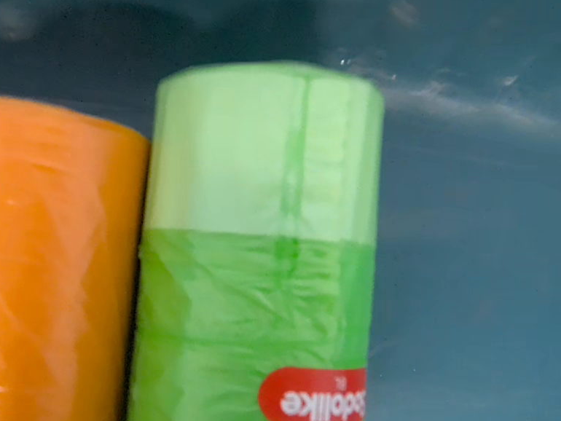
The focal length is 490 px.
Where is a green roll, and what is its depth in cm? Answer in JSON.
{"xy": [246, 408], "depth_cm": 7.4}
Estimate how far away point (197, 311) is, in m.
0.08
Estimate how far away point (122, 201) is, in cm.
8.6
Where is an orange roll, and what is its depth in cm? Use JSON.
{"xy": [18, 208], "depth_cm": 7.9}
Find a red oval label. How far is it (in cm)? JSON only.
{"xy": [304, 396], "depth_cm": 7.5}
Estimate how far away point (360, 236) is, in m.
0.08
